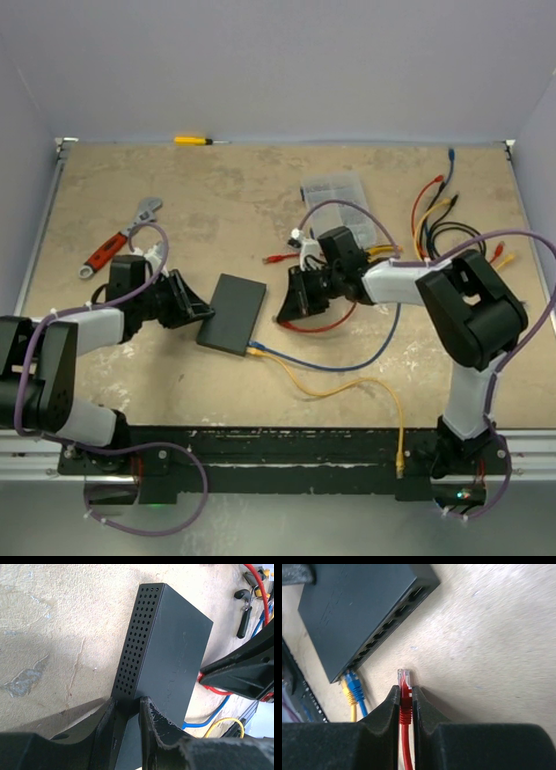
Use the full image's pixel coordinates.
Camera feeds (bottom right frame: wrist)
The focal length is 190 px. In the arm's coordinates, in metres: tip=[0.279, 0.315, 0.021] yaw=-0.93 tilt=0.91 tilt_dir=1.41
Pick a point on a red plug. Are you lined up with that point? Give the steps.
Red plug: at (405, 679)
Spot straight below the gripper: (415, 698)
Error right in the image ≈ -0.003 m
Error up in the image ≈ 0.018 m
Image right, in the arm's axes = (cos(yaw), sin(yaw)) = (cos(-0.93), sin(-0.93)) = (0.598, -0.802)
Image up, in the arm's axes = (-sin(yaw), cos(yaw)) = (0.802, 0.598)
Move = error right × image right + error up × image up = -0.003 × (0.598, -0.802) + 0.018 × (0.802, 0.598) = (0.013, 0.013) m
Target = tip + move = (0.279, 0.315) + (0.013, 0.013) = (0.292, 0.328) m
Length of the move = √(0.013² + 0.013²) = 0.018 m
Lined up (within 0.02 m)? 0.018 < 0.02, so yes
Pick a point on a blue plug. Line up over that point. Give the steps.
Blue plug: at (355, 686)
Spot straight below the gripper: (415, 698)
Error right in the image ≈ -0.069 m
Error up in the image ≈ 0.000 m
Image right, in the arm's axes = (cos(yaw), sin(yaw)) = (cos(-0.93), sin(-0.93)) = (0.598, -0.802)
Image up, in the arm's axes = (-sin(yaw), cos(yaw)) = (0.802, 0.598)
Move = error right × image right + error up × image up = -0.069 × (0.598, -0.802) + 0.000 × (0.802, 0.598) = (-0.041, 0.055) m
Target = tip + move = (0.279, 0.315) + (-0.041, 0.055) = (0.238, 0.370) m
Length of the move = √((-0.041)² + 0.055²) = 0.069 m
Lined up to begin with (within 0.02 m)? 0.069 ≥ 0.02, so no
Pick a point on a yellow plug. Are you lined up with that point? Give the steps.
Yellow plug: at (348, 695)
Spot straight below the gripper: (415, 698)
Error right in the image ≈ -0.084 m
Error up in the image ≈ -0.014 m
Image right, in the arm's axes = (cos(yaw), sin(yaw)) = (cos(-0.93), sin(-0.93)) = (0.598, -0.802)
Image up, in the arm's axes = (-sin(yaw), cos(yaw)) = (0.802, 0.598)
Move = error right × image right + error up × image up = -0.084 × (0.598, -0.802) + (-0.014) × (0.802, 0.598) = (-0.061, 0.059) m
Target = tip + move = (0.279, 0.315) + (-0.061, 0.059) = (0.218, 0.374) m
Length of the move = √((-0.061)² + 0.059²) = 0.085 m
Lined up (within 0.02 m)? 0.085 ≥ 0.02, so no
